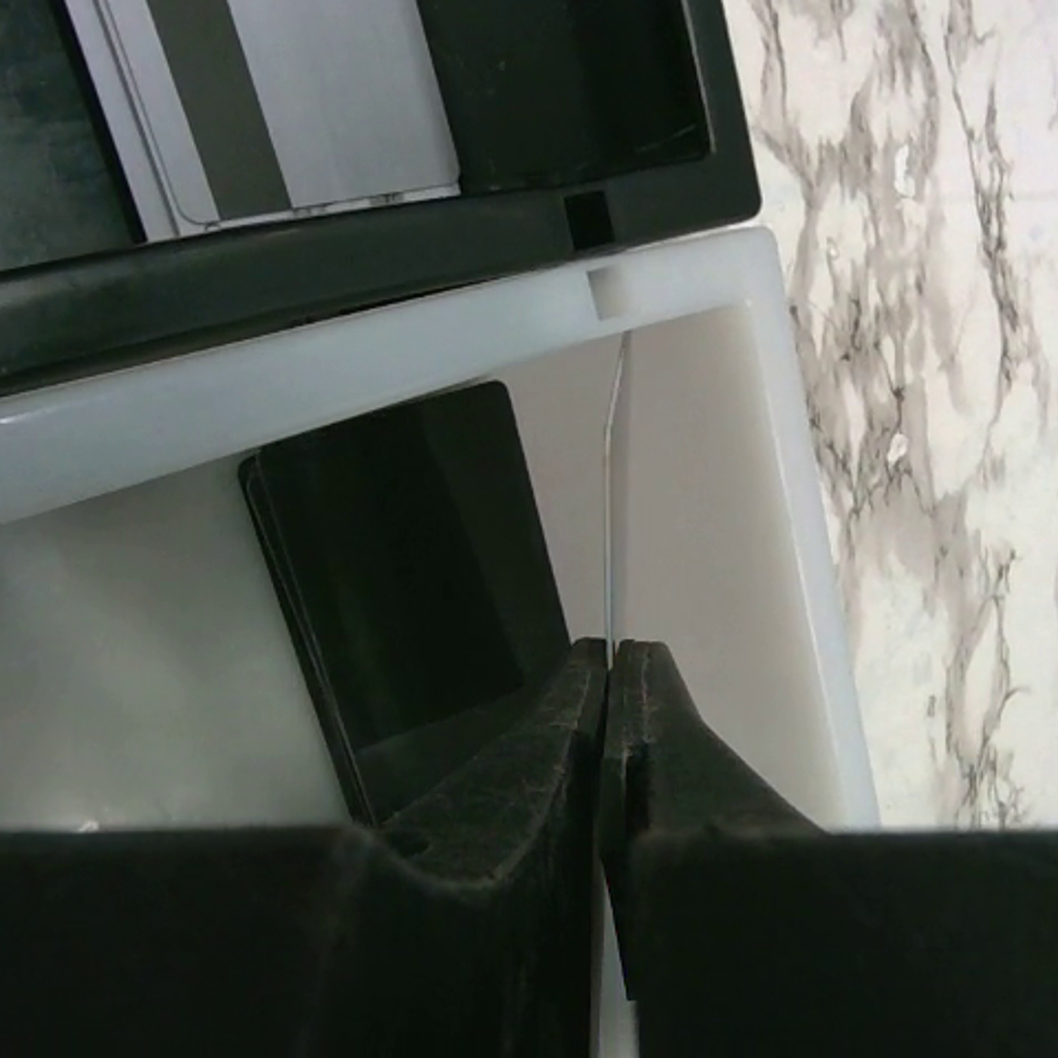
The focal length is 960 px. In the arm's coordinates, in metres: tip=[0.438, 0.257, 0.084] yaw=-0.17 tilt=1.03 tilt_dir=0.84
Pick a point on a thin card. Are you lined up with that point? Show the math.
Thin card: pixel (609, 490)
Going straight down, the gripper lands at: (432, 613)
Offset right in the picture ≈ 0.022 m
Offset up in the picture ≈ 0.025 m
Picture right, in the arm's axes = (cos(yaw), sin(yaw)) = (cos(-0.17), sin(-0.17)) = (0.986, -0.169)
Picture up, in the arm's axes = (-sin(yaw), cos(yaw)) = (0.169, 0.986)
Move = offset right · picture right + offset up · picture up = 0.022 · (0.986, -0.169) + 0.025 · (0.169, 0.986) = (0.026, 0.021) m
Target = tip + move = (0.438, 0.257) + (0.026, 0.021) = (0.464, 0.278) m
Length of the move = √(0.026² + 0.021²) = 0.033 m
Lined up (within 0.02 m)? 0.033 ≥ 0.02, so no
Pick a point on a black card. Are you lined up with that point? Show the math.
Black card: pixel (404, 563)
Going straight down, the gripper lands at: (432, 613)
Offset right in the picture ≈ -0.006 m
Offset up in the picture ≈ 0.011 m
Picture right, in the arm's axes = (cos(yaw), sin(yaw)) = (cos(-0.17), sin(-0.17)) = (0.986, -0.169)
Picture up, in the arm's axes = (-sin(yaw), cos(yaw)) = (0.169, 0.986)
Move = offset right · picture right + offset up · picture up = -0.006 · (0.986, -0.169) + 0.011 · (0.169, 0.986) = (-0.004, 0.012) m
Target = tip + move = (0.438, 0.257) + (-0.004, 0.012) = (0.434, 0.269) m
Length of the move = √((-0.004)² + 0.012²) = 0.013 m
Lined up (within 0.02 m)? 0.013 < 0.02, so yes
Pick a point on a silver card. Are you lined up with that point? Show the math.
Silver card: pixel (283, 100)
Going straight down, the gripper lands at: (432, 613)
Offset right in the picture ≈ -0.029 m
Offset up in the picture ≈ 0.093 m
Picture right, in the arm's axes = (cos(yaw), sin(yaw)) = (cos(-0.17), sin(-0.17)) = (0.986, -0.169)
Picture up, in the arm's axes = (-sin(yaw), cos(yaw)) = (0.169, 0.986)
Move = offset right · picture right + offset up · picture up = -0.029 · (0.986, -0.169) + 0.093 · (0.169, 0.986) = (-0.013, 0.097) m
Target = tip + move = (0.438, 0.257) + (-0.013, 0.097) = (0.425, 0.354) m
Length of the move = √((-0.013)² + 0.097²) = 0.098 m
Lined up (within 0.02 m)? 0.098 ≥ 0.02, so no
